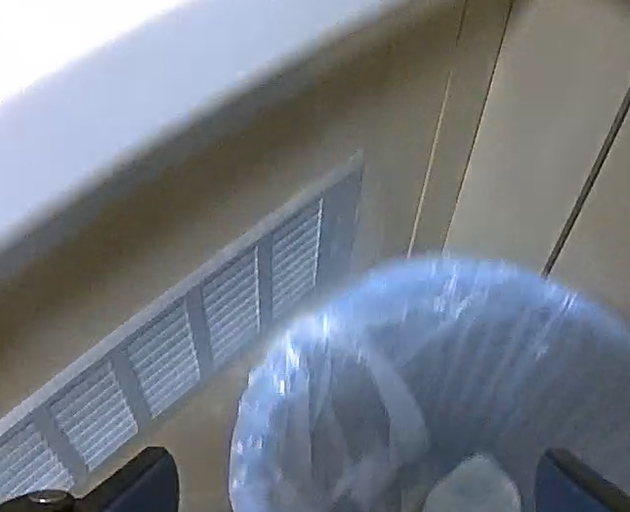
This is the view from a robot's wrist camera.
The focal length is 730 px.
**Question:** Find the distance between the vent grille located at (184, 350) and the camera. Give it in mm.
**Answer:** Roughly 297 millimetres from the viewpoint.

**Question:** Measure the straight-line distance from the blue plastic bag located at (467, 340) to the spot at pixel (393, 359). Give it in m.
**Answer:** They're about 0.047 metres apart.

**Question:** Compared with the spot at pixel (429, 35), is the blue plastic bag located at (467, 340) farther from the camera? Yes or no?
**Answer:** yes

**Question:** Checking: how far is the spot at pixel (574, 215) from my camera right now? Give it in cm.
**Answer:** Looks like 37.4 centimetres.

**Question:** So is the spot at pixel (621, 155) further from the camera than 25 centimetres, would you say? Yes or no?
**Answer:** yes

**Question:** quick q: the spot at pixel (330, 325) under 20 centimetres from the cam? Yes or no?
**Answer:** no

